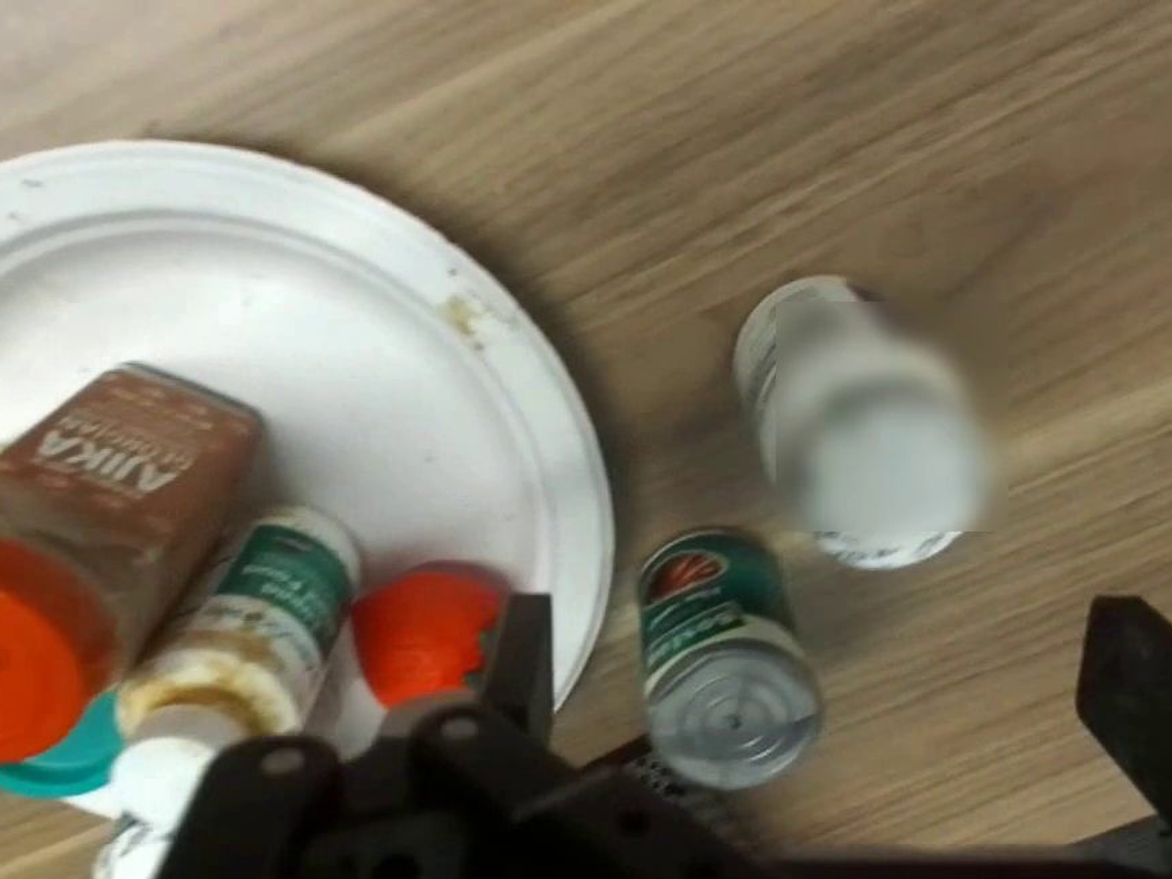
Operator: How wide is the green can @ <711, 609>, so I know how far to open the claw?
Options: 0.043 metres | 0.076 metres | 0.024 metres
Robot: 0.043 metres
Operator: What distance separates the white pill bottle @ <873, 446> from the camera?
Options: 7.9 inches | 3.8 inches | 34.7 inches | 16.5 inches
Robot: 7.9 inches
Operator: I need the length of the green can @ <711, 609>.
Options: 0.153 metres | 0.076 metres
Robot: 0.076 metres
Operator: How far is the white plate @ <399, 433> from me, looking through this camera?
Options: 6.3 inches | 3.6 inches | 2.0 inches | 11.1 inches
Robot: 11.1 inches
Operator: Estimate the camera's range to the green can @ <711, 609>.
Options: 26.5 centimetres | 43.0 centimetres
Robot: 26.5 centimetres
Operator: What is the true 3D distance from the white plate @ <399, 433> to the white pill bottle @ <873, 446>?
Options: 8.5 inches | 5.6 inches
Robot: 5.6 inches
